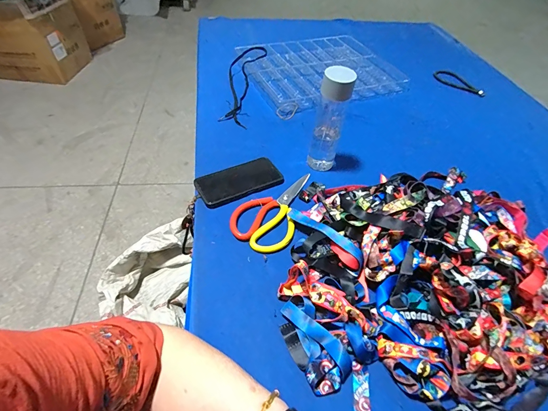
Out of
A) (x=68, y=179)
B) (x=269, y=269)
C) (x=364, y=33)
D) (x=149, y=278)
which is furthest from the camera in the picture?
(x=68, y=179)

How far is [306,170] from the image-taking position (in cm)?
66.4

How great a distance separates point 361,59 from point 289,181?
665mm

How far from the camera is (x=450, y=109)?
888mm

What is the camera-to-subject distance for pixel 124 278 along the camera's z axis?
95.7cm

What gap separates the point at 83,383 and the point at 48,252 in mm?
1327

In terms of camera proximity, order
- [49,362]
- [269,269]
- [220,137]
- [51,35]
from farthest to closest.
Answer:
[51,35], [220,137], [269,269], [49,362]

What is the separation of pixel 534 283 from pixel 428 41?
108.5 centimetres

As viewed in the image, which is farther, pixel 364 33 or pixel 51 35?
pixel 51 35

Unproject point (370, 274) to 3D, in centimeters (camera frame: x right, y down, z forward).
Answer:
(14.7, 10.5, 47.6)

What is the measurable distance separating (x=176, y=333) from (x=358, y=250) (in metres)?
0.290

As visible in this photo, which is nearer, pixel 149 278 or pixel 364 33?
pixel 149 278

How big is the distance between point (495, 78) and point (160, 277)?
4.119 feet

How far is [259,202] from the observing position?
58.1 cm

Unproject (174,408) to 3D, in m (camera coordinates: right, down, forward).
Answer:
(-0.104, 0.212, 0.325)

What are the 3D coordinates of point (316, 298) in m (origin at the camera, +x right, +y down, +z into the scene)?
(0.060, 0.131, 0.440)

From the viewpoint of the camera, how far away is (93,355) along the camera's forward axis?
27.5 centimetres

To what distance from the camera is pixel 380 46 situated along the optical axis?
1139 millimetres

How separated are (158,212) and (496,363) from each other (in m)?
1.421

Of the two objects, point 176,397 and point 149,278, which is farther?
point 149,278

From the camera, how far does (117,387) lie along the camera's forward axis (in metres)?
0.286

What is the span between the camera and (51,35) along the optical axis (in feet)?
6.972

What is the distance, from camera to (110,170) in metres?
1.693
